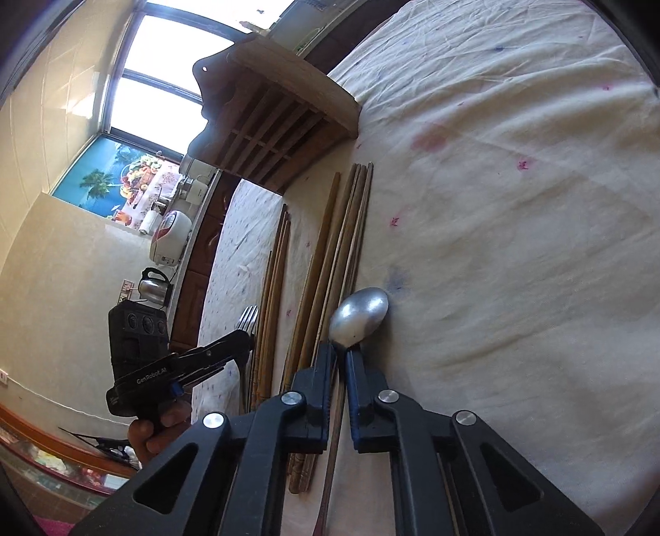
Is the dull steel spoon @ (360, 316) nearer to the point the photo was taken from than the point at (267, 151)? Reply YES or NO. YES.
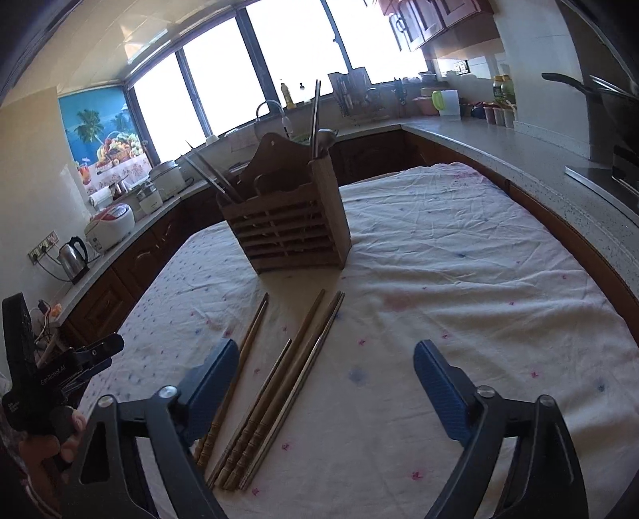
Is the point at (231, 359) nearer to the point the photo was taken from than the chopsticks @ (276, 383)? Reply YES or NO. YES.
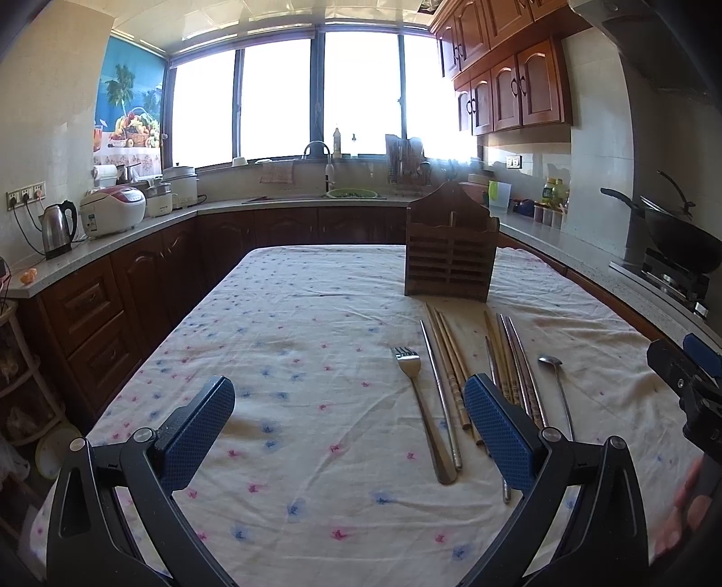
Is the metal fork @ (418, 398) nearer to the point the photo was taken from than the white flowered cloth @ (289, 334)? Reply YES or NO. YES.
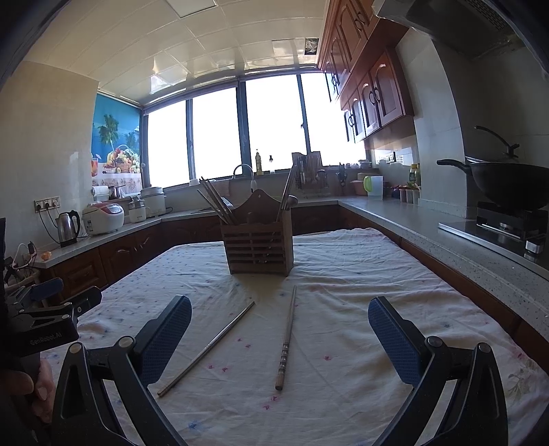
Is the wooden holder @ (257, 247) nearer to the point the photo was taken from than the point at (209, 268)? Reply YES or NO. YES.
